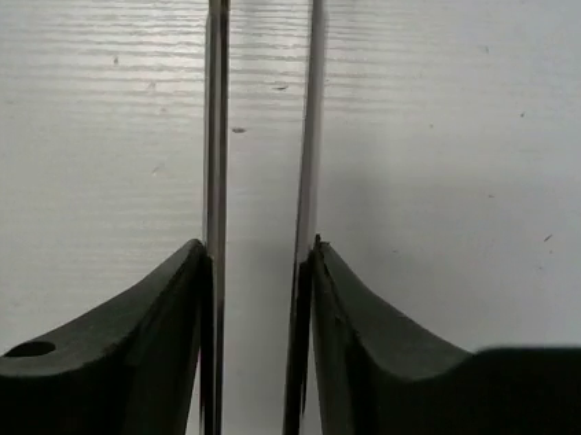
The distance between the lens and the spot at [231, 72] is 19.2 cm.
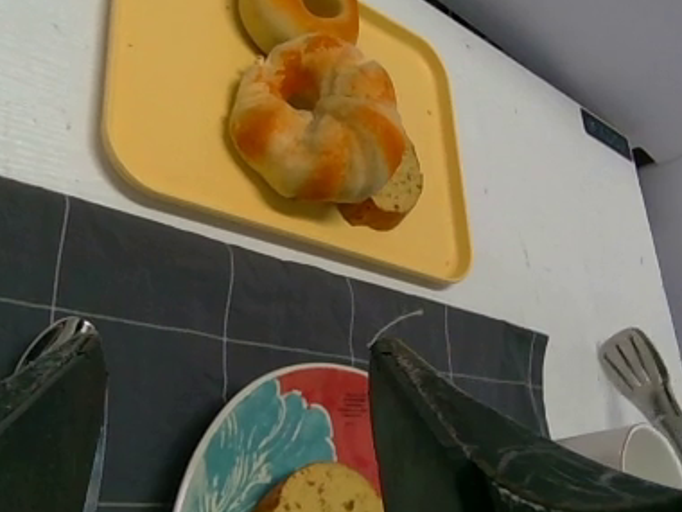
The distance between the lens and the spot at [438, 123] is 60.6 cm.
